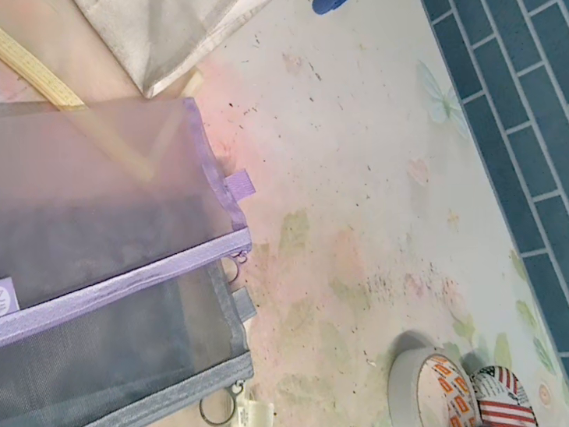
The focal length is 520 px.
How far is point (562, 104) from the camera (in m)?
0.695
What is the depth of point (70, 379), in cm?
30.3
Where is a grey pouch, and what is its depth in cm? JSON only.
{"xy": [32, 406], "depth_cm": 28.8}
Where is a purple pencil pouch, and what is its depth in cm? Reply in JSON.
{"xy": [27, 231], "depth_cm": 31.8}
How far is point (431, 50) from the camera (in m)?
0.721
